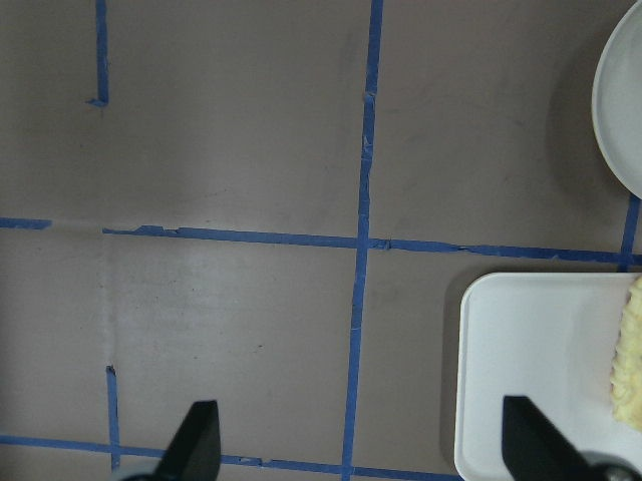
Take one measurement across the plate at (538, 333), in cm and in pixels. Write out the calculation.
Actual span ≈ 14.1 cm
Edge pixels: (458, 376), (608, 376)
Span in the image = 608 - 458 = 150 px
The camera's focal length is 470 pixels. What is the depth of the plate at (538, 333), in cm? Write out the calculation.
Depth = focal length * actual span / span in the image = 470 * 14.1 / 150 = 44.2 cm
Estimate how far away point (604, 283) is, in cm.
42.5
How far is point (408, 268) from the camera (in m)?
0.437
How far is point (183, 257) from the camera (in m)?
0.449
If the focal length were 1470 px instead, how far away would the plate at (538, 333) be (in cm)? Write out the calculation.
Depth = focal length * actual span / span in the image = 1470 * 14.1 / 150 = 138.2 cm
